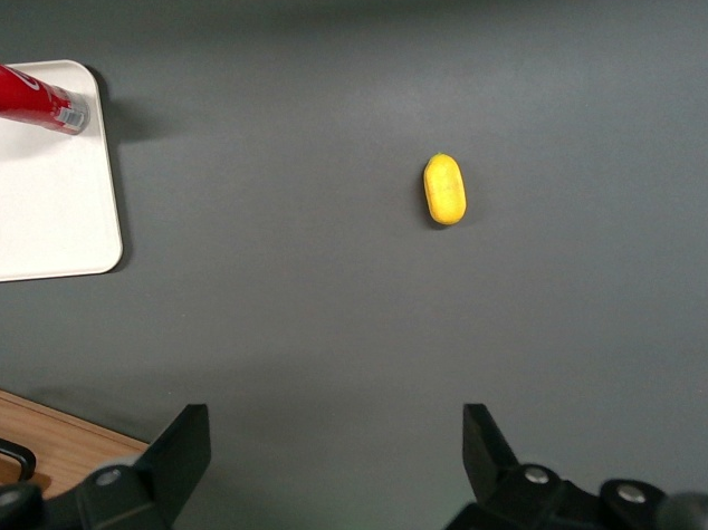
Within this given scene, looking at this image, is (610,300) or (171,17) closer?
(171,17)

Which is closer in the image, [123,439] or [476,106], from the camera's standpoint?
[476,106]

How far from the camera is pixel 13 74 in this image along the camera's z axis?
427 millimetres

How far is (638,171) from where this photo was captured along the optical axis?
0.56 meters

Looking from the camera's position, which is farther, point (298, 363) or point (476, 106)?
point (298, 363)

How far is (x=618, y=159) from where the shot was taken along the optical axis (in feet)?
1.82

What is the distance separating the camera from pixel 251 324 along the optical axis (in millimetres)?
578

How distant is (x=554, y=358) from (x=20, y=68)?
787 millimetres

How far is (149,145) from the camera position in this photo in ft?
1.79

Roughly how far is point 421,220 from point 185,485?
478mm

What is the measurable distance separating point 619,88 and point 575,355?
35.8cm

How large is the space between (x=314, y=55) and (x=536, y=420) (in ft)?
1.89

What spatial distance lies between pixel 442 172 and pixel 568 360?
0.32m

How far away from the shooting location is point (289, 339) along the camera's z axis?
58.2cm

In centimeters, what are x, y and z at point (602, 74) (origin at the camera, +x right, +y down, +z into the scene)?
(31.7, -24.4, 54.2)

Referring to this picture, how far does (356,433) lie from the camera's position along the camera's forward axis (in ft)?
1.97

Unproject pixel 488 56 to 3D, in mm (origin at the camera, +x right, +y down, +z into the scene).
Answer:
(170, -264, 537)

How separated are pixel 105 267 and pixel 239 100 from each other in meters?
0.28

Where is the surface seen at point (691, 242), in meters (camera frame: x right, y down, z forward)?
(0.458, -0.030, 0.573)

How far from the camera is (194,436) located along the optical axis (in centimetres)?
12.8

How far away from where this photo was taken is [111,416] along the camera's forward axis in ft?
1.95
